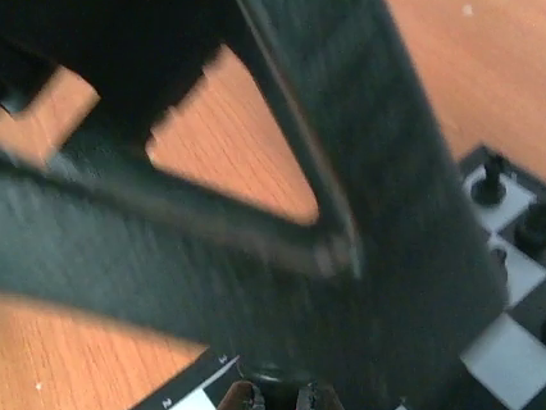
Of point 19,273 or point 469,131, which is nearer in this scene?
point 19,273

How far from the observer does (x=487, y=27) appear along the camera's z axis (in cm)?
37.6

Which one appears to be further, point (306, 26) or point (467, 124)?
point (467, 124)

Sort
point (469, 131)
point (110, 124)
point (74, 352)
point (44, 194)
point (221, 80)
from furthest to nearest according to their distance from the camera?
point (221, 80) > point (469, 131) > point (74, 352) > point (110, 124) > point (44, 194)

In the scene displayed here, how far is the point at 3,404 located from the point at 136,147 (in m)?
0.207

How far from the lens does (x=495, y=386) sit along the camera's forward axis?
0.675 feet

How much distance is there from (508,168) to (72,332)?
0.839 ft

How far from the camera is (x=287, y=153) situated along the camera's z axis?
0.329m

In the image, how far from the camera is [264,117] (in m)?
0.352

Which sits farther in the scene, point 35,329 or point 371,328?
point 35,329

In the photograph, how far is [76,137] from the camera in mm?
119

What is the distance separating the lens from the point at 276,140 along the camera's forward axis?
1.107 feet

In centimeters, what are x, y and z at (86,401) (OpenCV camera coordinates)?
(-9.4, 9.9, 24.7)

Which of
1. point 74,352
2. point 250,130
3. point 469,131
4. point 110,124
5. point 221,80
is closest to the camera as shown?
point 110,124

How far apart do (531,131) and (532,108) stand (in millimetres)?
21

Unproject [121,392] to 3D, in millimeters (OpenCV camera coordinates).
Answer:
(-76, 95, 248)

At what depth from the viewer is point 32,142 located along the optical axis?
0.378 metres

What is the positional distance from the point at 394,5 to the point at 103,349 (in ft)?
1.106

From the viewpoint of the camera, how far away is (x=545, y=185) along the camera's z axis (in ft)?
0.867

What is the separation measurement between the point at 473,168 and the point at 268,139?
0.132 m

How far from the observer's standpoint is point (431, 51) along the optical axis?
36.9 centimetres

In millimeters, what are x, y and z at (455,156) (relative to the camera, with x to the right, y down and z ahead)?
(111, -29, 306)
